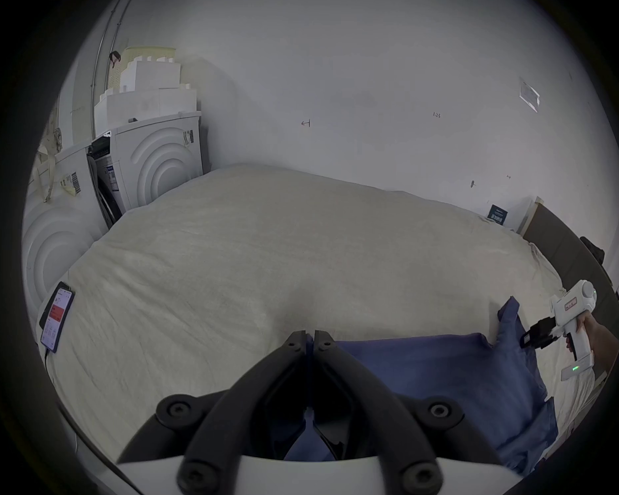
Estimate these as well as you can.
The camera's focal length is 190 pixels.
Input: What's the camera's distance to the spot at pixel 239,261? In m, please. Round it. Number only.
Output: 0.35
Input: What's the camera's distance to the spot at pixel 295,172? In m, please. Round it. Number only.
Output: 0.89
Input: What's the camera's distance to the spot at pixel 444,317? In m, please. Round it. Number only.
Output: 0.28
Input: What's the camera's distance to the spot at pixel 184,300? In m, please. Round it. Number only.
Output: 0.26
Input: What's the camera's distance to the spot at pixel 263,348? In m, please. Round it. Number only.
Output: 0.23
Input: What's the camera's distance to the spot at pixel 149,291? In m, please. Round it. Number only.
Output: 0.26
